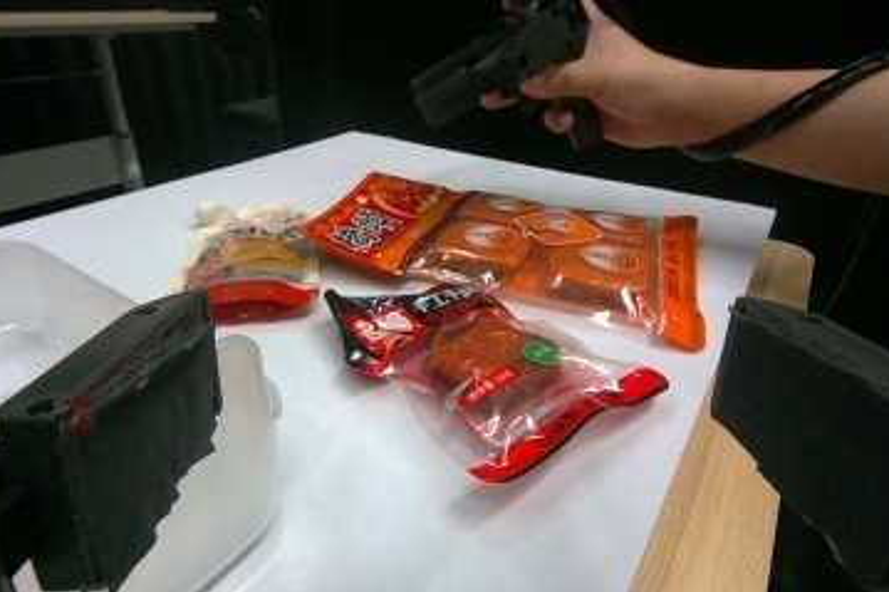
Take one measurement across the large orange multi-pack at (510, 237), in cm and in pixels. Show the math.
Physical size ≈ 26.1 cm
Endpoints: (346, 196), (697, 284)
Apparent size = sqrt((697 - 346)^2 + (284 - 196)^2) = 362 px
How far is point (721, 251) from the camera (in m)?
0.407
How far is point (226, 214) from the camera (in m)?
0.422
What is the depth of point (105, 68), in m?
1.551
